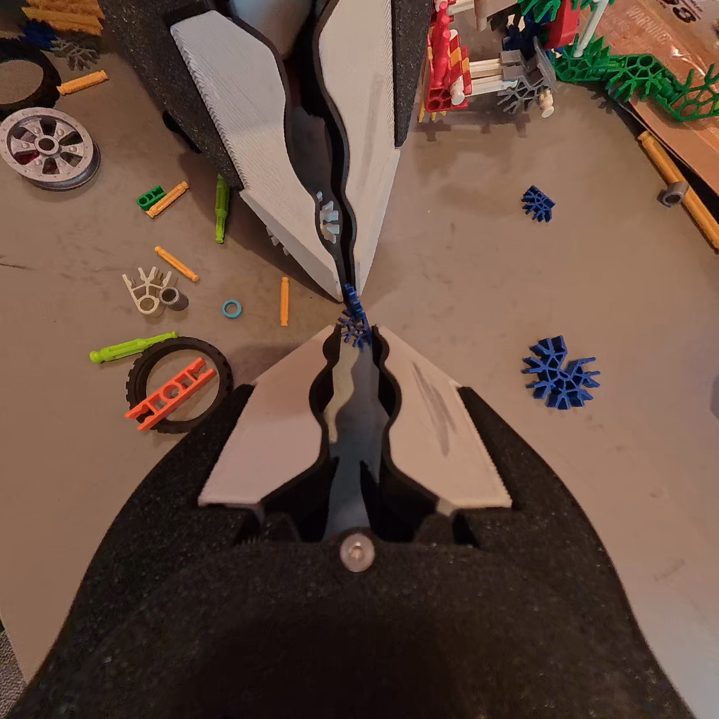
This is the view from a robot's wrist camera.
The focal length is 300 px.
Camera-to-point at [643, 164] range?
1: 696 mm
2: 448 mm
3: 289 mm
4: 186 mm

4

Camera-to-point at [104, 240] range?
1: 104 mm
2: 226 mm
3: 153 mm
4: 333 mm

3

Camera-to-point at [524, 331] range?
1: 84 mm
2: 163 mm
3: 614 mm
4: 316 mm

2

